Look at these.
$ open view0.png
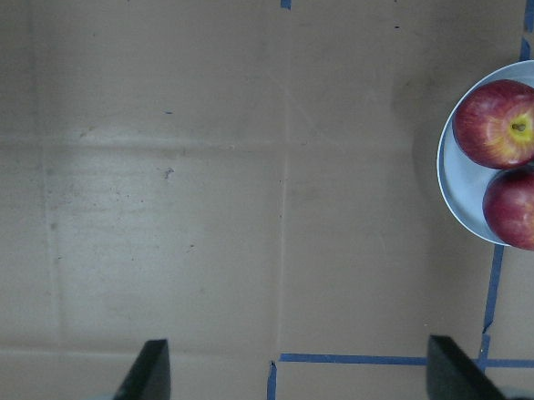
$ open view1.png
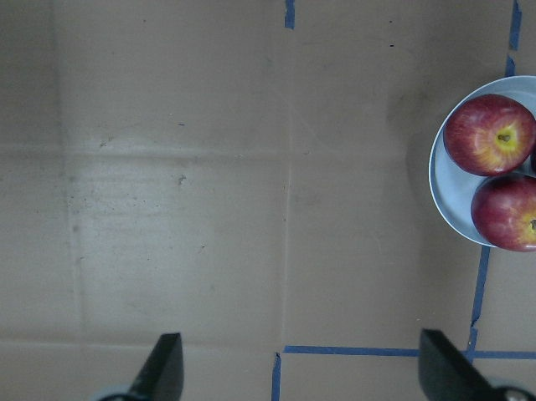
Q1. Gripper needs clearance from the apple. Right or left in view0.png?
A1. left

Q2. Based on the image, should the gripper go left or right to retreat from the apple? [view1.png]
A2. left

